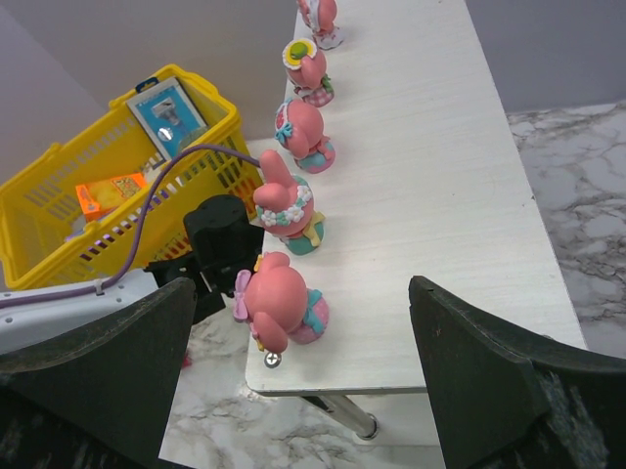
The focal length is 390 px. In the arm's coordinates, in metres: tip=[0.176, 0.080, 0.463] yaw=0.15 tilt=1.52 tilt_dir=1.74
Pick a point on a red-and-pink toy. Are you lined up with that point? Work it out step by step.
Red-and-pink toy: pixel (275, 302)
Spot straight below the gripper: (363, 369)
Offset right in the picture ≈ -0.035 m
Offset up in the picture ≈ 0.024 m
Picture right, in the arm's axes = (cos(yaw), sin(yaw)) = (cos(0.15), sin(0.15)) = (0.989, 0.149)
Picture up, in the arm's axes = (-sin(yaw), cos(yaw)) = (-0.149, 0.989)
Move = offset right · picture right + offset up · picture up = -0.035 · (0.989, 0.149) + 0.024 · (-0.149, 0.989) = (-0.038, 0.019) m
Target = tip + move = (0.176, 0.080) + (-0.038, 0.019) = (0.138, 0.099) m
Length of the move = √((-0.038)² + 0.019²) = 0.042 m
Lined up (within 0.02 m)? 0.042 ≥ 0.02, so no
